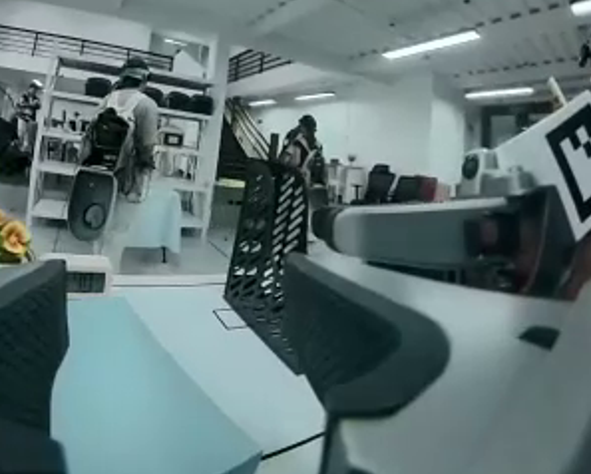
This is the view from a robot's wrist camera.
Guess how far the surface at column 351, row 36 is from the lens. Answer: Looks like 377.2 cm.
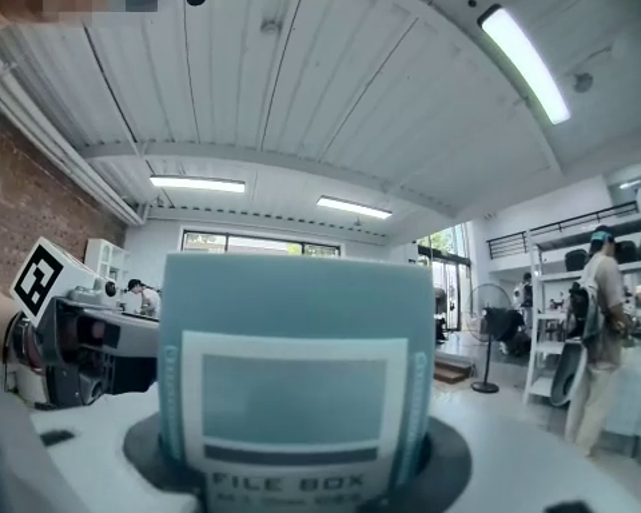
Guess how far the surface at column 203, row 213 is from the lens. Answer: Looks like 359.6 cm.
